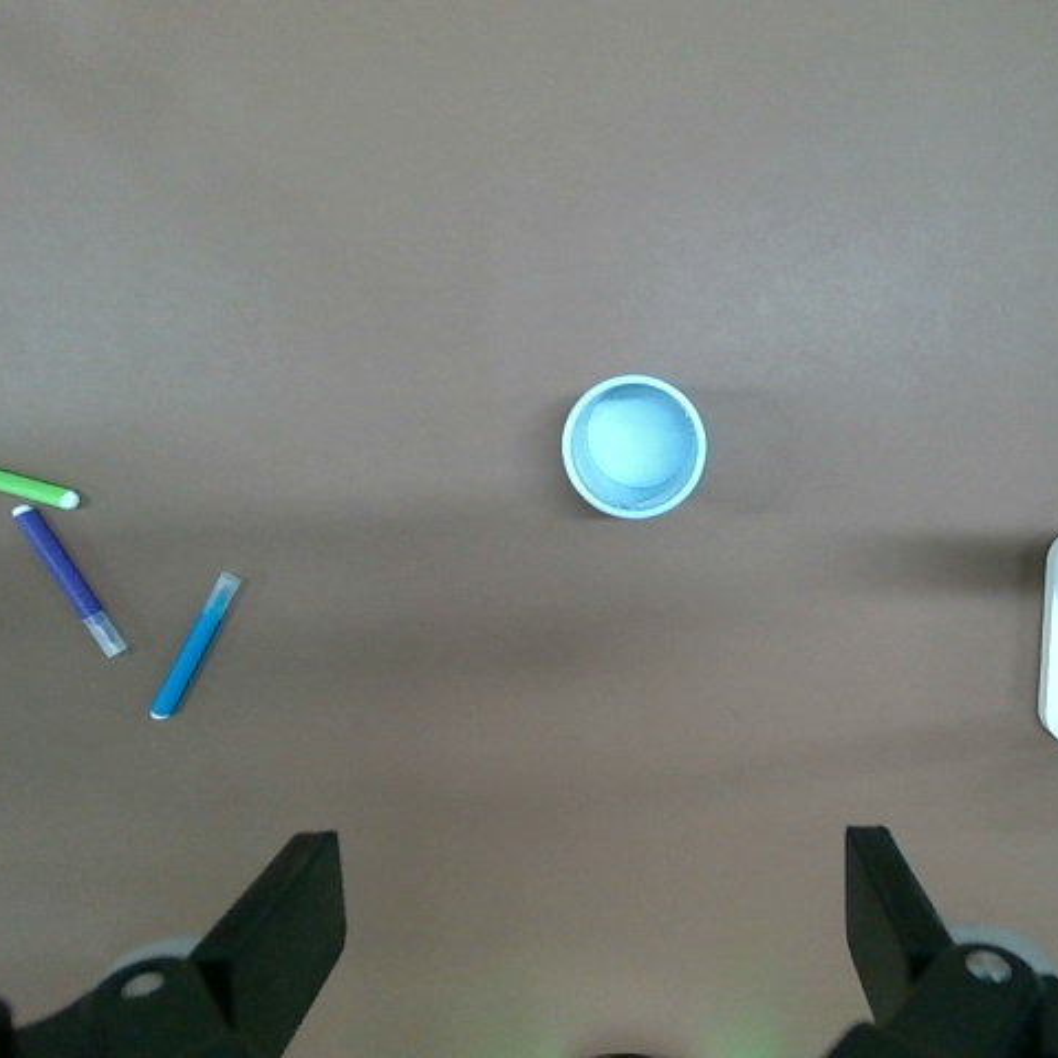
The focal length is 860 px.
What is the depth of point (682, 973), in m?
0.700
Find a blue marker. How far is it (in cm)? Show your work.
Pixel: (195, 644)
Edge pixels: (157, 720), (233, 576)
Span in pixels = √((233 − 157)² + (720 − 576)²) = 163 px
Actual span ≈ 13.1 cm
Depth = focal length × actual span / span in pixels = 860 × 13.1 / 163 = 69.1 cm
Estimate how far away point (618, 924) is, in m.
0.694
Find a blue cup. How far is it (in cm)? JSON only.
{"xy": [635, 441], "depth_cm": 62.0}
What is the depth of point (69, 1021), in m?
0.103
